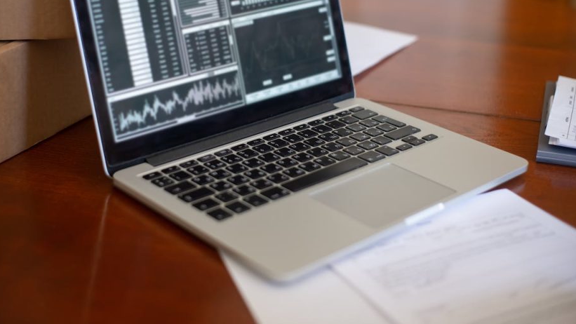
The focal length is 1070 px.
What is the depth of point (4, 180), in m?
0.87
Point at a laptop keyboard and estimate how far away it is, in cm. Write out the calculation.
Location: (286, 161)
Endpoints: (168, 192), (434, 135)
Span in the image = √((434 - 168)² + (192 - 135)²) = 272 px
True span ≈ 22.0 cm
Depth = focal length · true span / span in the image = 1070 · 22.0 / 272 = 86.5 cm
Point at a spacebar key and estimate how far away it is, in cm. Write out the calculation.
Location: (324, 174)
Endpoints: (284, 187), (366, 161)
Span in the image = √((366 - 284)² + (187 - 161)²) = 86 px
True span ≈ 6.8 cm
Depth = focal length · true span / span in the image = 1070 · 6.8 / 86 = 84.6 cm
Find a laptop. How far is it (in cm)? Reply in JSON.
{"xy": [251, 90], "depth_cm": 94.2}
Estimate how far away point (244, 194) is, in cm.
81.7
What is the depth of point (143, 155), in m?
0.87
